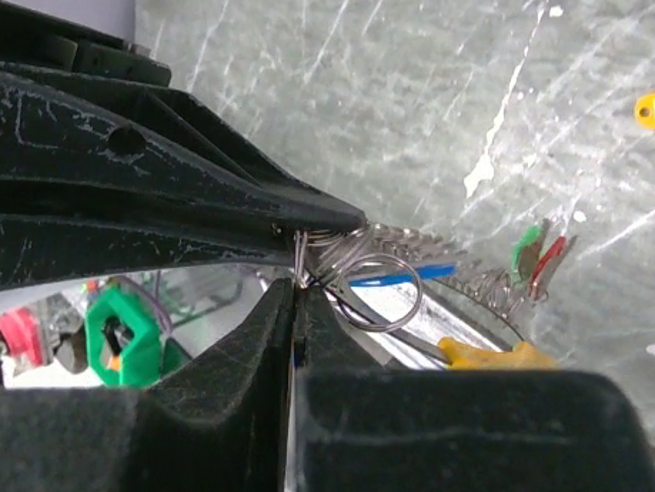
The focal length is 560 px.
Which is at a greater distance from the camera, point (x=607, y=149) or point (x=69, y=348)? Answer in JSON.
Answer:
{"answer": "point (x=69, y=348)"}
camera to point (x=223, y=374) distance pls
Answer in mm. Answer in JSON.
Answer:
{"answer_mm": 85}
How do point (x=453, y=117) and point (x=393, y=342) compare, which is closer to the camera? Answer in JSON.
Answer:
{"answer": "point (x=453, y=117)"}
Point (x=544, y=110) — depth, in mm? Answer in JSON.
Answer:
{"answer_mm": 394}
how far away is point (x=253, y=177) from the camera in this shot
Answer in mm. Answer in JSON.
Answer:
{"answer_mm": 170}
Measure the straight-line distance from point (x=69, y=348) to point (x=223, y=374). Answer in mm. Answer in JSON.
Answer:
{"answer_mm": 1496}
